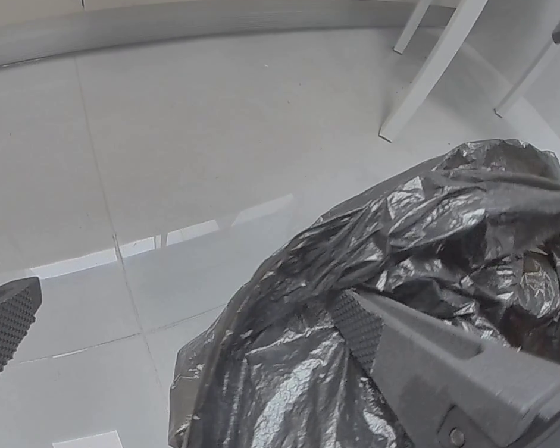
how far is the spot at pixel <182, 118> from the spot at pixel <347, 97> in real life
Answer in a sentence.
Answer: It comes to 32.3 centimetres.
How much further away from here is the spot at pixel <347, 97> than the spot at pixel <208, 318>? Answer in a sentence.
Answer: The gap is 24.0 centimetres.
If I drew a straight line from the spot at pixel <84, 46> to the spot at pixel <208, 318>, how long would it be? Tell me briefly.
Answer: Best guess: 47.2 centimetres.
